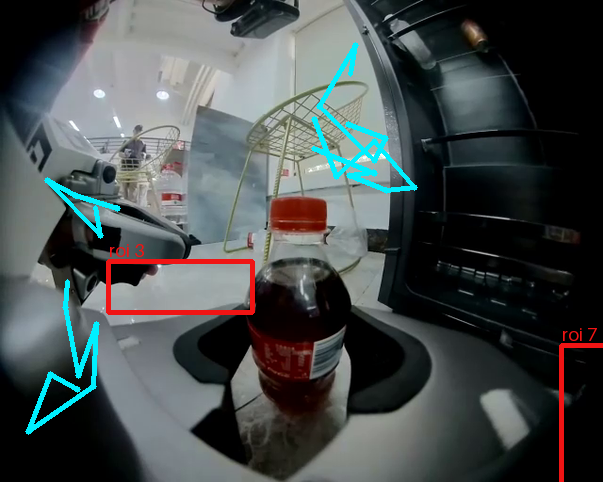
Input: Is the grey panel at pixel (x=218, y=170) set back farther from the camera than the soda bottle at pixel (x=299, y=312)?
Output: yes
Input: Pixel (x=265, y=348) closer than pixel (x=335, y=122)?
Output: yes
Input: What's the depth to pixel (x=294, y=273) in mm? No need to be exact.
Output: about 66 mm
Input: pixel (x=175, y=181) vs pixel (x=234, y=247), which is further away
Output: pixel (x=175, y=181)
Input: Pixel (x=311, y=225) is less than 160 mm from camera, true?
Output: yes
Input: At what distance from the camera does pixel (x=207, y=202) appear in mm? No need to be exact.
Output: about 720 mm
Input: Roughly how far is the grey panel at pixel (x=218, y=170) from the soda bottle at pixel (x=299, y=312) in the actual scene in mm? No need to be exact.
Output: about 921 mm
